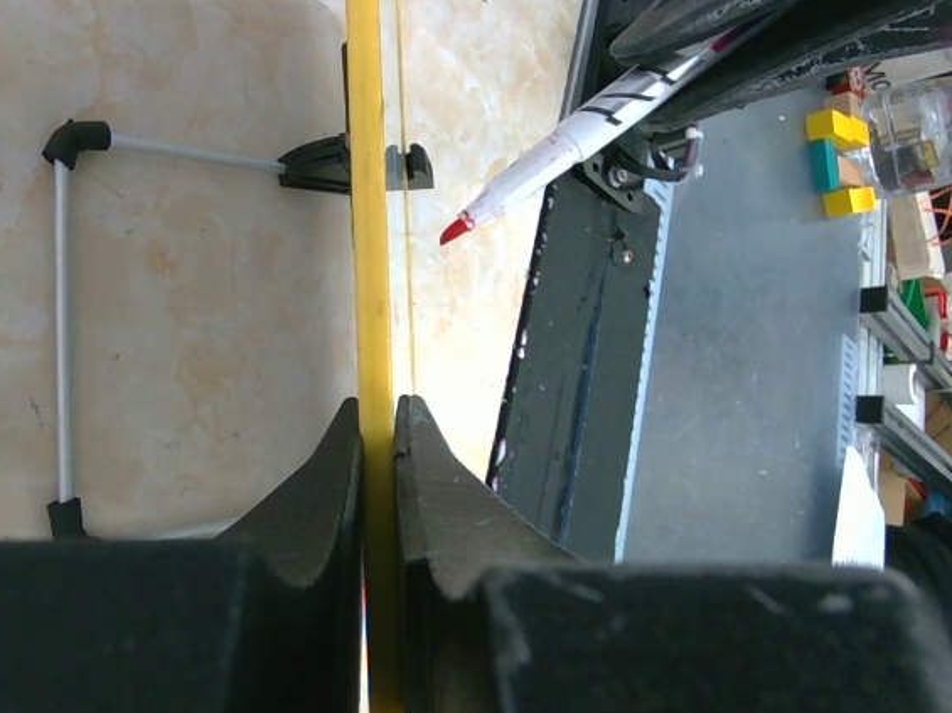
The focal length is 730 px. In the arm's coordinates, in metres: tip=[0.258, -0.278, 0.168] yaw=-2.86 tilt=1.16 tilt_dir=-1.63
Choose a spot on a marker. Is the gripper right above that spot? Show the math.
Marker: at (652, 83)
Where the gripper would land: (128, 427)
Offset right in the image: about 0.044 m
Offset up in the image: about 0.072 m
Image right, in the arm's axes = (cos(yaw), sin(yaw)) = (cos(-2.86), sin(-2.86)) = (-0.961, -0.278)
Image up, in the arm's axes = (-sin(yaw), cos(yaw)) = (0.278, -0.961)
Move = offset right * image right + offset up * image up = 0.044 * (-0.961, -0.278) + 0.072 * (0.278, -0.961) = (-0.022, -0.081) m
Target = tip + move = (0.258, -0.278) + (-0.022, -0.081) = (0.236, -0.359) m
Distance to move = sqrt((-0.022)^2 + (-0.081)^2) = 0.084 m
Lined up (within 0.02 m)? 0.084 >= 0.02, so no
